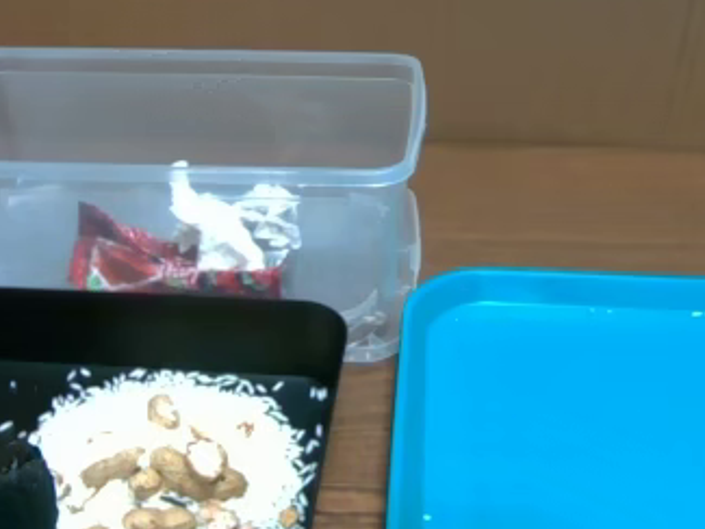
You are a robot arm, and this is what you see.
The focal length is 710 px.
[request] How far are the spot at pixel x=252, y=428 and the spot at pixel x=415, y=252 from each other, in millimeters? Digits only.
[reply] 162
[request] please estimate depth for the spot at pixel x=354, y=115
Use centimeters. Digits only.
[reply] 46.6
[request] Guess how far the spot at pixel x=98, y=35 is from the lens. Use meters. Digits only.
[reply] 0.574
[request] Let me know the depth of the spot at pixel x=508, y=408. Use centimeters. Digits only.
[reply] 33.6
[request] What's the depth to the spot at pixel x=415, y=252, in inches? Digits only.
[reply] 17.2
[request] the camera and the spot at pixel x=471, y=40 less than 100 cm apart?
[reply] yes
